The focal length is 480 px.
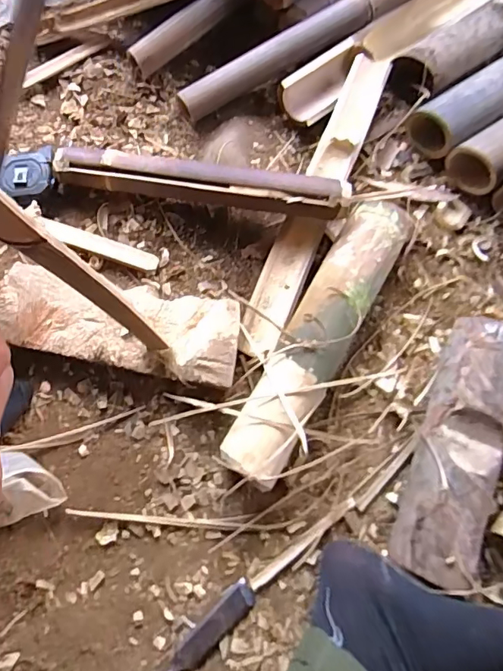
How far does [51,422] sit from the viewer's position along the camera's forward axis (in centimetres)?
57.0

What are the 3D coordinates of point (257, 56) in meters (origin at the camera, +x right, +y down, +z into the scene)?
(0.010, -0.410, 0.651)

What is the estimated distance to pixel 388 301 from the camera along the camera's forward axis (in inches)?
26.35

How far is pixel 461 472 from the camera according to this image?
57.1 cm

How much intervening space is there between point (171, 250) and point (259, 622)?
1.354 ft

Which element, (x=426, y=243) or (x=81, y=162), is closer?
(x=81, y=162)

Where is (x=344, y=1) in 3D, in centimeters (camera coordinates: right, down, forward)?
(13.9, -49.9, 66.8)

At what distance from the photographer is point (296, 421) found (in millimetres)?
550

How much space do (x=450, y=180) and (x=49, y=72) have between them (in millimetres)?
616

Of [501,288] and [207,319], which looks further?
[501,288]

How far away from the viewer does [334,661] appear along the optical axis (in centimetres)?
50.8

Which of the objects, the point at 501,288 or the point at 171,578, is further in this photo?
the point at 501,288

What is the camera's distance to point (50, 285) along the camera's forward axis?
1.823ft

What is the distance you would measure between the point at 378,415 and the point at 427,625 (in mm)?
192

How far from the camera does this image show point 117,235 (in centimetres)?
62.3

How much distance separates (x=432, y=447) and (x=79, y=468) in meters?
0.382

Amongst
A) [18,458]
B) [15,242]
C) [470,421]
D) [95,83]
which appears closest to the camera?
[15,242]

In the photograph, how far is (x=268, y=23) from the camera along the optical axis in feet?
2.409

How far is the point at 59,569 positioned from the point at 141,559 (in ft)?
0.288

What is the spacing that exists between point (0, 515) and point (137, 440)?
0.168m

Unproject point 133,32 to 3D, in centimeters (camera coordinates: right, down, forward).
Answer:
(-19.1, -49.7, 68.5)

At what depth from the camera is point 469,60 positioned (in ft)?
2.299

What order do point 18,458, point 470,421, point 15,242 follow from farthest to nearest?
point 470,421, point 18,458, point 15,242
